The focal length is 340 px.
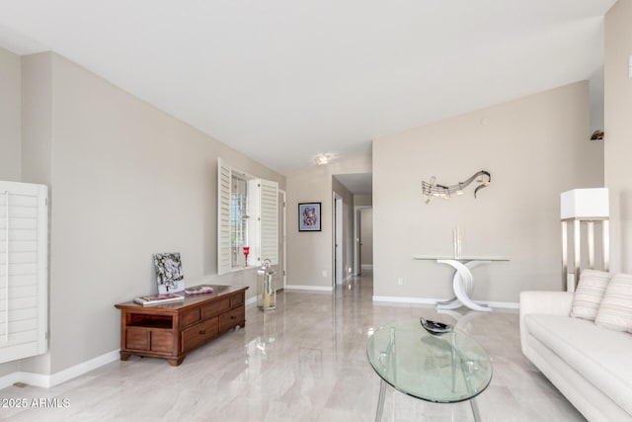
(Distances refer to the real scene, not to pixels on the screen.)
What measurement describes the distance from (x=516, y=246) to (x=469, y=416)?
3.69m

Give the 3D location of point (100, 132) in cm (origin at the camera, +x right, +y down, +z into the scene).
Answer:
(-180, -65, 283)

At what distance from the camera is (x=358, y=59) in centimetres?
316

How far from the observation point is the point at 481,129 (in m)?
5.24

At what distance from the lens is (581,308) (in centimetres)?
255

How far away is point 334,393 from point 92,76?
3.09 metres

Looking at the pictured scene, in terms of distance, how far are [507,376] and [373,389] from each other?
111cm

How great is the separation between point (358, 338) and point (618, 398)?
2.29 metres

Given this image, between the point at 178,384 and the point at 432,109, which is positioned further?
the point at 432,109

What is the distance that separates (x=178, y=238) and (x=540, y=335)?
11.2ft

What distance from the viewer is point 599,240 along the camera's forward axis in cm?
454

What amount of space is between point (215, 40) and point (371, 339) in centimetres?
240

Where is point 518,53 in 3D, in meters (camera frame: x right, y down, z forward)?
(2.20, -1.70, 3.67)

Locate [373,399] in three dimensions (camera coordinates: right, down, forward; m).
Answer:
(0.38, 1.26, 2.25)

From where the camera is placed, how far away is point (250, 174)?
17.4 ft

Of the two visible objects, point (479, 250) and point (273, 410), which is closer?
point (273, 410)

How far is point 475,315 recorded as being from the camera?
4602 mm

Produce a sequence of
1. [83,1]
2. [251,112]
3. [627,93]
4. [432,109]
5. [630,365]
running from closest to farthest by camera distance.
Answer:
[630,365] → [83,1] → [627,93] → [251,112] → [432,109]

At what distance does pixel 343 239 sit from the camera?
774 cm

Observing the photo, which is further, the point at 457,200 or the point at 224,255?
the point at 457,200

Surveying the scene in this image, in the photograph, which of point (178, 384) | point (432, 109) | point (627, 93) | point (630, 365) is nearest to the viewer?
point (630, 365)

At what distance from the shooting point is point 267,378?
2.59 metres

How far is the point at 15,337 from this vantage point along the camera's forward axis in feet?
7.41
